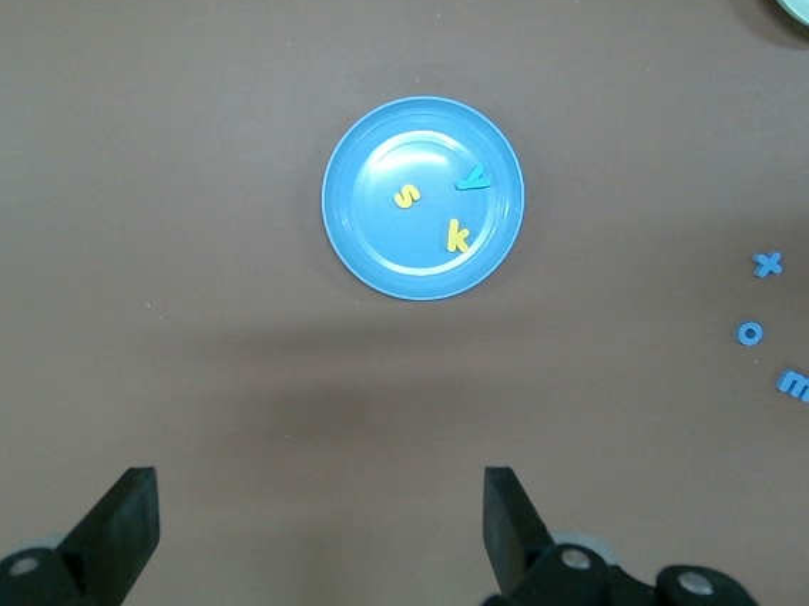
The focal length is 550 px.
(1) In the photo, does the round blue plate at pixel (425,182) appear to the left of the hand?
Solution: No
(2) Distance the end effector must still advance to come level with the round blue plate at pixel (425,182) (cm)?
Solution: 39.8 cm
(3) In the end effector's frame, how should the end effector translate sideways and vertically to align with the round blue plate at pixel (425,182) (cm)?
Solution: 7.7 cm right, 11.6 cm up
